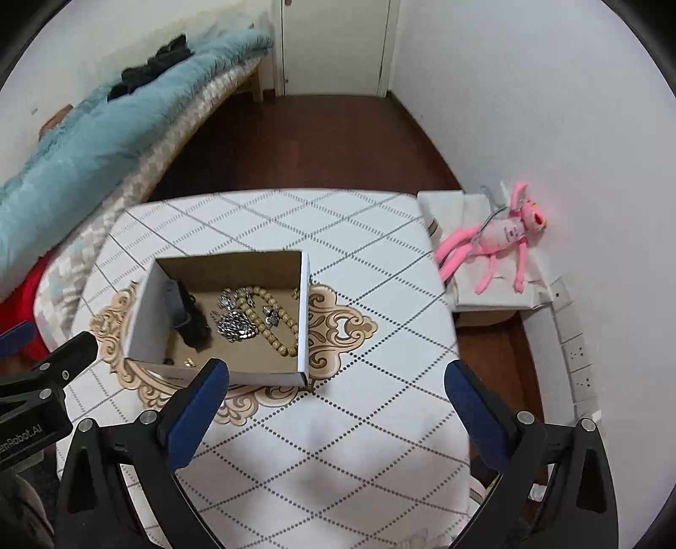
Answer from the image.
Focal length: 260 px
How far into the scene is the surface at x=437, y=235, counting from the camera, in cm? 50.2 centimetres.
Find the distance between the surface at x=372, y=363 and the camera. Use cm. 26.6 centimetres.
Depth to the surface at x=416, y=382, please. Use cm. 25.7 centimetres.
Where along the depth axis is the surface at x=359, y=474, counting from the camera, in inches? 8.1 inches.
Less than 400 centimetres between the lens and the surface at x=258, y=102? Yep.
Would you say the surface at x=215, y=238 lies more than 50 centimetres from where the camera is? Nope.
